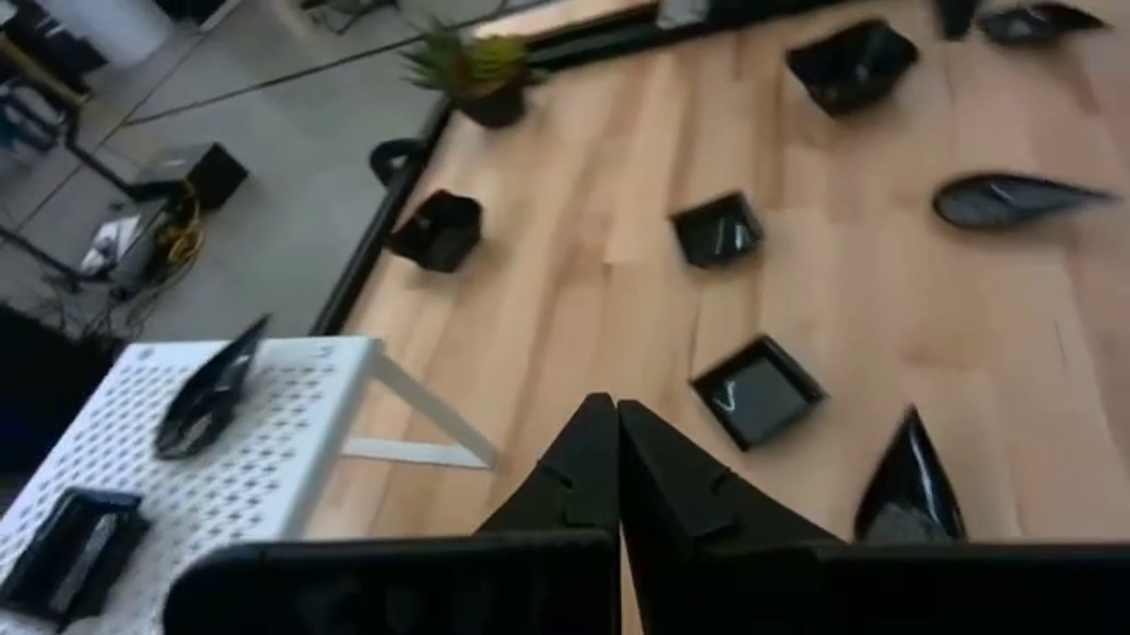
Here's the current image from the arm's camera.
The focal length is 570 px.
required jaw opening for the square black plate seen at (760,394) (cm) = 6.1
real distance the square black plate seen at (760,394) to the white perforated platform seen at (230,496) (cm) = 30.3
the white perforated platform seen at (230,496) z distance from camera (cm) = 27.9
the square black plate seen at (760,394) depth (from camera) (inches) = 14.3
